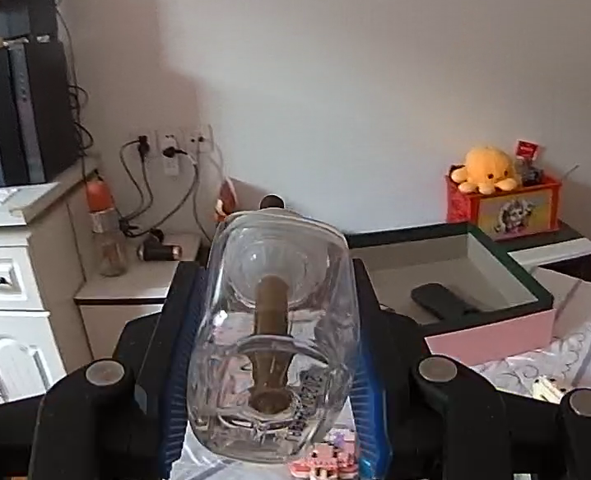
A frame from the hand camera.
Between the point at (55, 167) and the point at (570, 126), the one closer to the camera is the point at (55, 167).
Of the pink toy at (323, 463) and the point at (372, 72), the camera is closer to the pink toy at (323, 463).
The point at (21, 191) sits 1.12 m from the camera.
The depth at the point at (209, 173) is 1.51 m.
